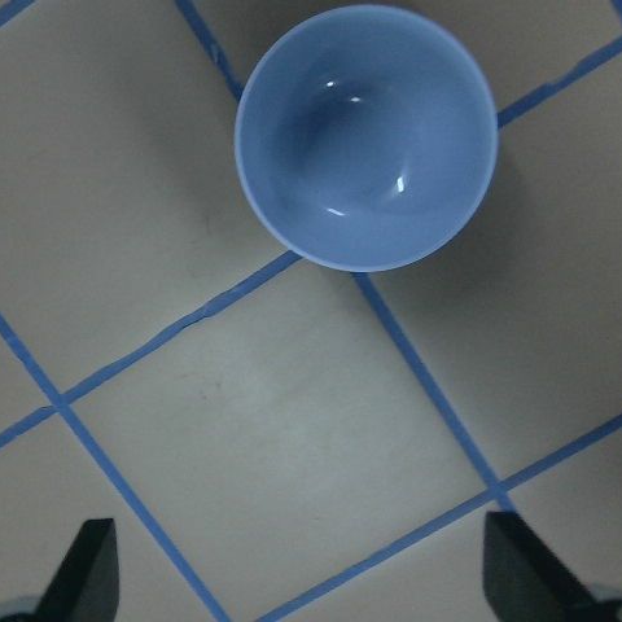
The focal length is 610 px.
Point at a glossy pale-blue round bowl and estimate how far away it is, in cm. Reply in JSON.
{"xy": [366, 136], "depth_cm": 41.3}
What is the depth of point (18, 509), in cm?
49.2
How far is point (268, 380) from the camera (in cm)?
46.4
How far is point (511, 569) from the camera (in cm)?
12.7
